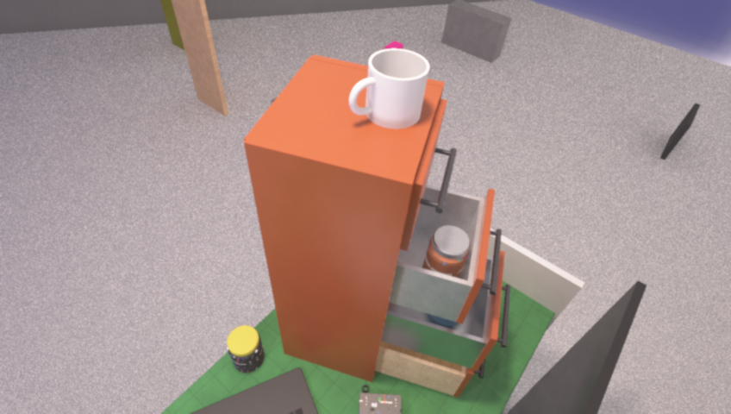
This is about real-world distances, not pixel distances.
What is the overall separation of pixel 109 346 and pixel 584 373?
1.733 meters

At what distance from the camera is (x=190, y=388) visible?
967mm

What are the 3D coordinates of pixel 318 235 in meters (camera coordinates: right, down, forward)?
(-0.072, 0.043, 0.645)

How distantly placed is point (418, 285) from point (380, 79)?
1.123 feet

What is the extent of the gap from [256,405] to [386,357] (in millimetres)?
309

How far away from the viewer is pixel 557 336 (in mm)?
1875

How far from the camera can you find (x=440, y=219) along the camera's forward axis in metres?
0.859

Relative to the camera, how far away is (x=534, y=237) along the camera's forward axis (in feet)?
7.401

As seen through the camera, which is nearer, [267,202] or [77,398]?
[267,202]

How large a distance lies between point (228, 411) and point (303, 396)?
16.5 centimetres

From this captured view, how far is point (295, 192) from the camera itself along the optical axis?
0.590m

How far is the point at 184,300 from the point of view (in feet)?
6.168

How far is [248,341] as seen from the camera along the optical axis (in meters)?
0.942

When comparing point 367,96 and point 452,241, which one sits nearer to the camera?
point 367,96

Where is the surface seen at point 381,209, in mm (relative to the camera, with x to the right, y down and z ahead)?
(21, 3, 563)

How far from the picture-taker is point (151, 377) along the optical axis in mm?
1650

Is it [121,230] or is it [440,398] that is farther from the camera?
[121,230]
